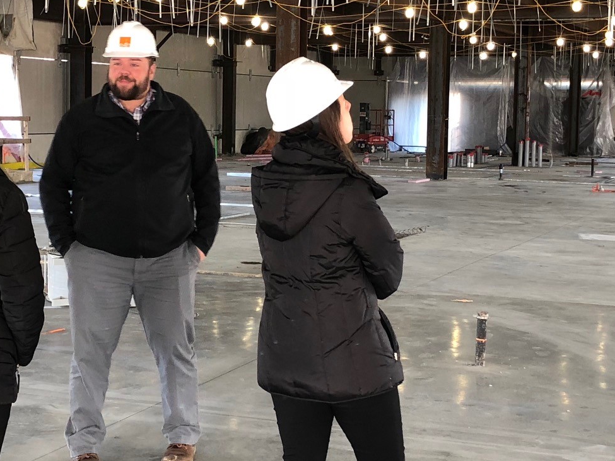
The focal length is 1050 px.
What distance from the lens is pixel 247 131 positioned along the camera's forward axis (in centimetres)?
3779

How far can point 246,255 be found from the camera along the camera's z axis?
1157 cm

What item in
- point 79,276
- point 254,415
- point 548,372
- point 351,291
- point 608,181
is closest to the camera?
point 351,291

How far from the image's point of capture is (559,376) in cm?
639

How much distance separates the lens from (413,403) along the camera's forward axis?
18.7 ft

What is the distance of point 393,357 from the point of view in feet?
10.1

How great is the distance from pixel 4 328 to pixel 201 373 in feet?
11.8

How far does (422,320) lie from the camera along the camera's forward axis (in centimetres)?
800

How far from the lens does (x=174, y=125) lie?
4438 millimetres

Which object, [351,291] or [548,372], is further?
[548,372]

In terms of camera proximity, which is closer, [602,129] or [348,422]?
[348,422]

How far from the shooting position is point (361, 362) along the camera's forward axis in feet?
9.65

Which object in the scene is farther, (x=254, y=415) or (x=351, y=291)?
(x=254, y=415)

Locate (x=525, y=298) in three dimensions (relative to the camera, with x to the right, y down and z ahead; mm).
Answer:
(1851, 578, 9004)

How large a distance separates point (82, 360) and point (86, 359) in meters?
0.02

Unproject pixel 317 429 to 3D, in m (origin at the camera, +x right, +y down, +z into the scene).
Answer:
(0.03, 0.57, 3.03)

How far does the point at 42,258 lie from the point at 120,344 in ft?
5.07

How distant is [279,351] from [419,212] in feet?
44.7

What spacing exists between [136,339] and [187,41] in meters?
29.0

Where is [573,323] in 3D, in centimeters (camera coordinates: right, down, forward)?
(199, 70, 794)

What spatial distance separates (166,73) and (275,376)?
31592mm

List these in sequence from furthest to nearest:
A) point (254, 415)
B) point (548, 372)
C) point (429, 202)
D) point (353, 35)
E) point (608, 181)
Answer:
point (353, 35) → point (608, 181) → point (429, 202) → point (548, 372) → point (254, 415)

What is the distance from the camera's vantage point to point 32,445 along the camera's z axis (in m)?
4.90
